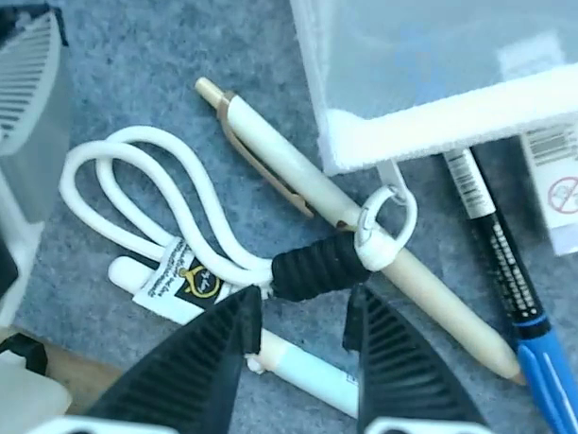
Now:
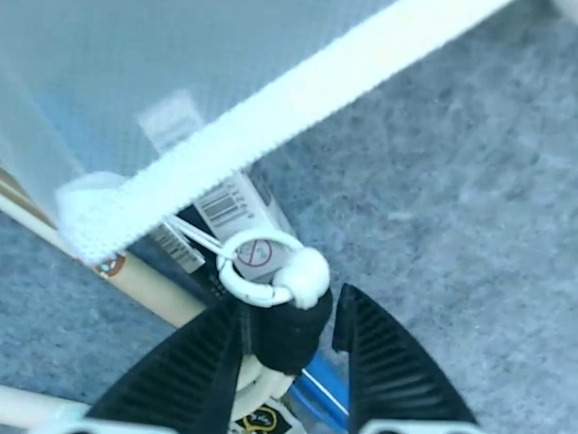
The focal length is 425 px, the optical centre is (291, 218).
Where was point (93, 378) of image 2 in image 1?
[319, 323]
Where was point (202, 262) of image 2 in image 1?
[492, 209]
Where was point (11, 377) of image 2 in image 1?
hidden
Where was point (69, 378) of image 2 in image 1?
[296, 318]
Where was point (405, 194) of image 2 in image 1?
out of view
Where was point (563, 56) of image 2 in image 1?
out of view
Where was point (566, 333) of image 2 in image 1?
out of view
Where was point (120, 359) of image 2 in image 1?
hidden
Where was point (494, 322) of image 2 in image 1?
out of view
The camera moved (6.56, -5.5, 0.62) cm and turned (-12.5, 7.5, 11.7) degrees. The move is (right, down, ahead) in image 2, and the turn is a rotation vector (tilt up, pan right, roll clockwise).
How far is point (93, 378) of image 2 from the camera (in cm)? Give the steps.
Match in image 1: (319, 323)
Lens distortion: small
Without the rotation = (319, 323) rotated by (12.5, -7.5, -11.7) degrees = (274, 227)
Disparity in x = 274 − 93 = 181 px
Pixels from centre = 274 − 291 = -17 px
Depth = (focal length × move right − pixels from centre × move ahead) / disparity = (425 × 6.56 − (-17) × 0.62) / 181 = (2788 − (-10.54)) / 181 = 2798.54 / 181 = 15.5 cm
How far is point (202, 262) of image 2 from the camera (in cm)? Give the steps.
Match in image 1: (492, 209)
Lens distortion: small
Without the rotation = (492, 209) rotated by (12.5, -7.5, -11.7) degrees = (419, 83)
Disparity in x = 419 − 202 = 217 px
Pixels from centre = 419 − 291 = 128 px
Depth = (focal length × move right − pixels from centre × move ahead) / disparity = (425 × 6.56 − 128 × 0.62) / 217 = (2788 − 79.36) / 217 = 2708.64 / 217 = 12.5 cm
